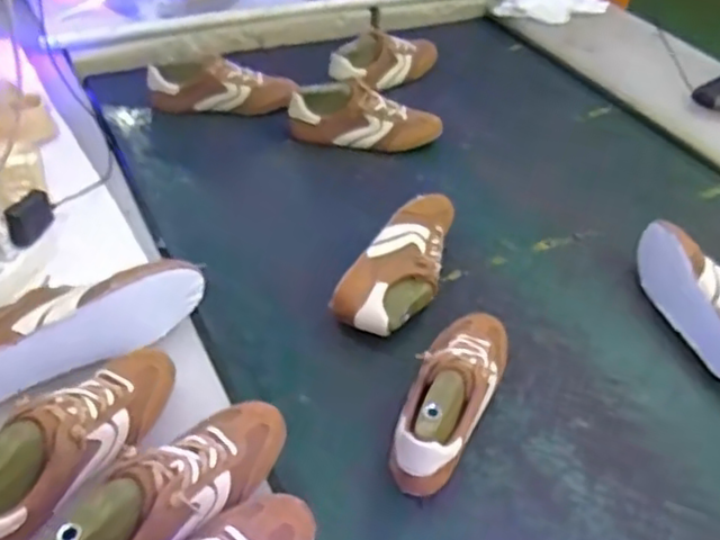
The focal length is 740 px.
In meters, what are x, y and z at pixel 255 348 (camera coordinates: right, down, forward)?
(-0.115, 0.086, 0.813)

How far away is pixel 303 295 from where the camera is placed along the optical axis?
2.927 feet

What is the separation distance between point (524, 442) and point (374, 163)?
0.533 meters

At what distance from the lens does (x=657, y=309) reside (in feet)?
3.053

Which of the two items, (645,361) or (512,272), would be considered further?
(512,272)

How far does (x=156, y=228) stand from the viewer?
96.3cm

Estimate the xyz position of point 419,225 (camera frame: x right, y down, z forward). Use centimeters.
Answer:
(7.3, -5.5, 90.8)

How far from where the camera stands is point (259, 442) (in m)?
0.635

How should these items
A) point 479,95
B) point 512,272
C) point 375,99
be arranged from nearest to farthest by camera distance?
point 512,272 → point 375,99 → point 479,95

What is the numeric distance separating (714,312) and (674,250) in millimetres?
99

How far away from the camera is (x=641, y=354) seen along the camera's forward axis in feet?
2.830

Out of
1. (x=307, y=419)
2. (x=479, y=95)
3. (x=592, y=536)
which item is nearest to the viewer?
(x=592, y=536)

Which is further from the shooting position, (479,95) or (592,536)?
(479,95)

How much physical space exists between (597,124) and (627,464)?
0.733 meters

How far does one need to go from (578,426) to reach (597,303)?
207 mm

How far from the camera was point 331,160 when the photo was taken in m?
1.135

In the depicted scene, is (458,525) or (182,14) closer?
(458,525)

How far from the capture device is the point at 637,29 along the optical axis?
136.6cm

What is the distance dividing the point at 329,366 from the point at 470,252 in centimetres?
27.5

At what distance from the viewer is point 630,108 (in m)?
1.349

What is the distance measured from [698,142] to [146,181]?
897 mm

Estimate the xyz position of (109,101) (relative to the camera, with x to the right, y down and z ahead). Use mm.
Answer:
(-427, -287, 1260)

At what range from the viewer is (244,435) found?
0.630m
